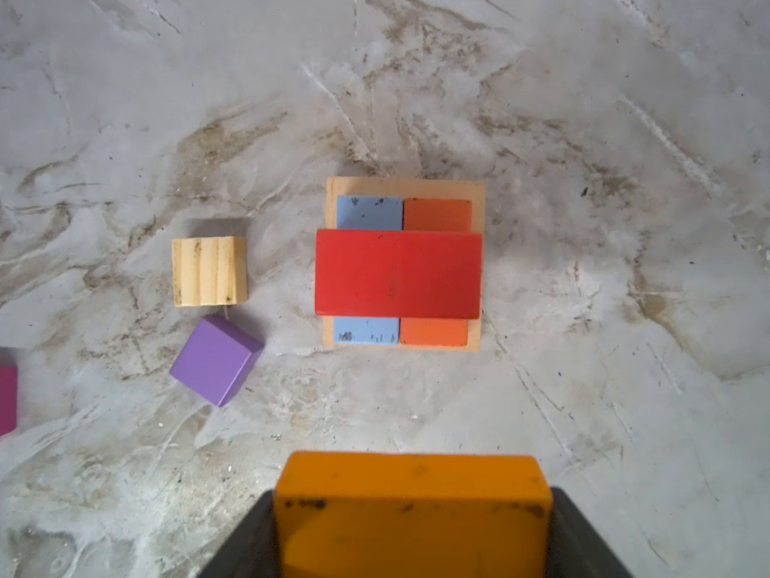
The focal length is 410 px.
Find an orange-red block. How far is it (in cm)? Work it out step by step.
Position in the image: (383, 274)
Endpoints: (315, 272), (481, 276)
Apparent size = √((481 − 315)² + (276 − 272)²) = 166 px
Actual size ≈ 5.9 cm
Depth = focal length × actual size ÷ apparent size = 410 × 5.9 ÷ 166 = 14.6 cm
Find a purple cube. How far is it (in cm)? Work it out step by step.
Position in the image: (217, 358)
Endpoints: (188, 340), (244, 378)
Apparent size = √((244 − 188)² + (378 − 340)²) = 68 px
Actual size ≈ 3.1 cm
Depth = focal length × actual size ÷ apparent size = 410 × 3.1 ÷ 68 = 18.7 cm
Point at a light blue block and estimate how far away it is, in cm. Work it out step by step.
Position in the image: (355, 330)
Endpoints: (333, 330), (399, 331)
Apparent size = √((399 − 333)² + (331 − 330)²) = 66 px
Actual size ≈ 2.8 cm
Depth = focal length × actual size ÷ apparent size = 410 × 2.8 ÷ 66 = 17.4 cm
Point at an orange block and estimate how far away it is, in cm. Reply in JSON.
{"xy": [399, 532], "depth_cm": 8.5}
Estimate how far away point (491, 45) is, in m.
0.20
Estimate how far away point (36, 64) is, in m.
0.20
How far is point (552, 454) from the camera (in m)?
0.21
